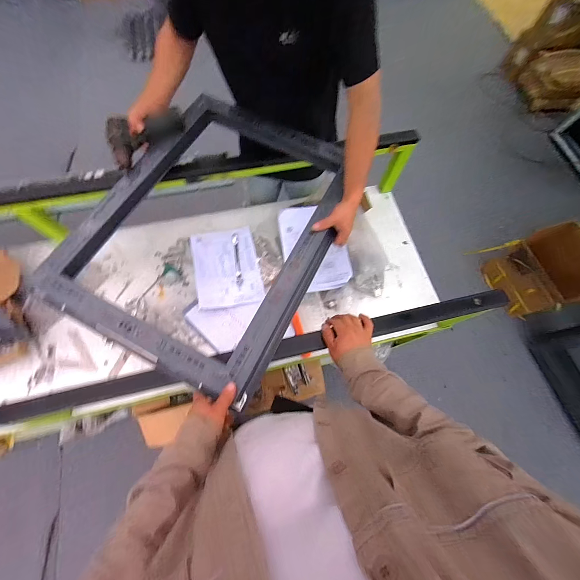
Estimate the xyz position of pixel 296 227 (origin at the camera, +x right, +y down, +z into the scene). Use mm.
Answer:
(21, -208, 892)

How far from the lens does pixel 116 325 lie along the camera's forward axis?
1.850 ft

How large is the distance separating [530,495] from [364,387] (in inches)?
12.10

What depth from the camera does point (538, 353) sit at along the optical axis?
4.594ft

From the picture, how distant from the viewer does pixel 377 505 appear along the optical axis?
0.21 metres

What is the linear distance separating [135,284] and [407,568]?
3.153 ft

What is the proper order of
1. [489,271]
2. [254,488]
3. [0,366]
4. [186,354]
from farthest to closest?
1. [489,271]
2. [0,366]
3. [186,354]
4. [254,488]

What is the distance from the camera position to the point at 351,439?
0.33 meters

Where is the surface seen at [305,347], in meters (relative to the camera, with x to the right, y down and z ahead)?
(0.050, 0.181, 0.837)

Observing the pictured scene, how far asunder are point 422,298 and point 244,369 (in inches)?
28.90

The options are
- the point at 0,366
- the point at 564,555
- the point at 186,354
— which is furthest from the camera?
the point at 0,366

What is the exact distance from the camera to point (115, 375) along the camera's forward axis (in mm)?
800

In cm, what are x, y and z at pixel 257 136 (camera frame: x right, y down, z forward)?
(-9.6, -45.8, 79.8)

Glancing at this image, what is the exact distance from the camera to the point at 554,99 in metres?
1.82

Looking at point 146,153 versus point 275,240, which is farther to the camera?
point 275,240

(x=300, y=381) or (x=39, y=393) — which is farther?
(x=300, y=381)

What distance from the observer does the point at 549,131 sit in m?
1.88

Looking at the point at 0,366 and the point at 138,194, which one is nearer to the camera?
the point at 138,194

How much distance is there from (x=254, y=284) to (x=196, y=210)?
0.59 metres

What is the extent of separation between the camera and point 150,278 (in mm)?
912

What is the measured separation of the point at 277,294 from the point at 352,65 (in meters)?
0.53

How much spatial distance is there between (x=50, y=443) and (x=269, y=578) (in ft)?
5.08

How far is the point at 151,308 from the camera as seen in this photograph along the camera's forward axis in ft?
2.84
